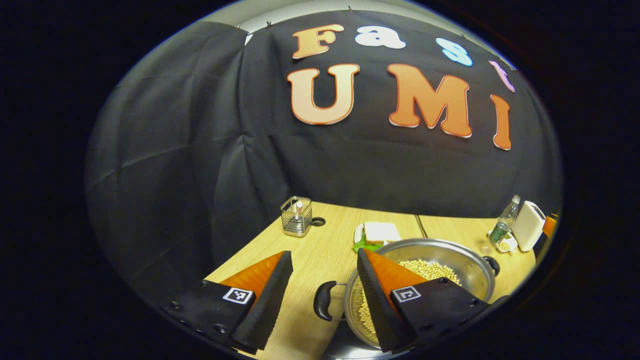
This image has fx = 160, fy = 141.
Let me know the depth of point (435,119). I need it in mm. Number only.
417
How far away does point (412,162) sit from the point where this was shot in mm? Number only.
525
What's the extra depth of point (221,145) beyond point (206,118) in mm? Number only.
103
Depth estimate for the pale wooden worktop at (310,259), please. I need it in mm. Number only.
381
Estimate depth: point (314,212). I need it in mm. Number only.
635
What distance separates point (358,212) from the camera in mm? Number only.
638
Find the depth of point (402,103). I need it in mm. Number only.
442
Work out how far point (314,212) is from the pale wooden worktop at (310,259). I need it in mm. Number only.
272
